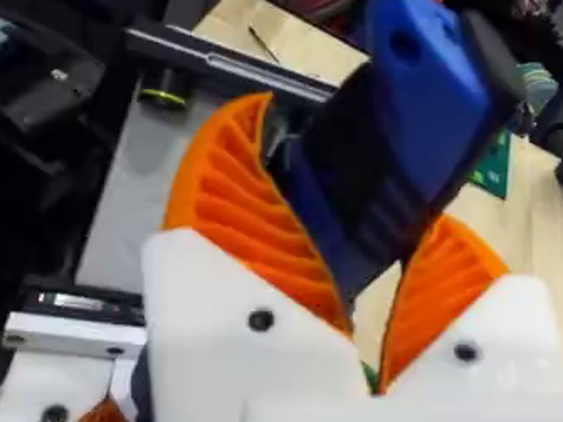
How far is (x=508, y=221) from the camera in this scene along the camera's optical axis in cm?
75.6

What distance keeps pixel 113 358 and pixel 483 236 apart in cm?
52.6

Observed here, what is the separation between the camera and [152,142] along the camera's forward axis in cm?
29.0

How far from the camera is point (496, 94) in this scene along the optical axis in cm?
13.9

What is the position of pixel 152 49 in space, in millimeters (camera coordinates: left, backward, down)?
(54, -268, -69)

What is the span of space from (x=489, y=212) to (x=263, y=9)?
1.372ft

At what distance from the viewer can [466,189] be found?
2.522ft

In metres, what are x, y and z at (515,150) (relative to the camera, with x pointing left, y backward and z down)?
(-0.344, -0.866, -0.088)

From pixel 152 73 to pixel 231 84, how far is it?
0.034 m

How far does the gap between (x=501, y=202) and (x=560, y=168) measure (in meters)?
0.147

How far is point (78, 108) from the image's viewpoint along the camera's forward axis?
0.325 metres

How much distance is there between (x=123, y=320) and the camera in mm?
306

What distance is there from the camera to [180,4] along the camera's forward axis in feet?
3.099

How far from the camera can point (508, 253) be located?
719mm

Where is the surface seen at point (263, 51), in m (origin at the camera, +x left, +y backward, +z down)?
(0.023, -0.796, -0.207)

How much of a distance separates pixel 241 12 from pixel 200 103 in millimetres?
591

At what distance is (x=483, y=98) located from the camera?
5.46 inches
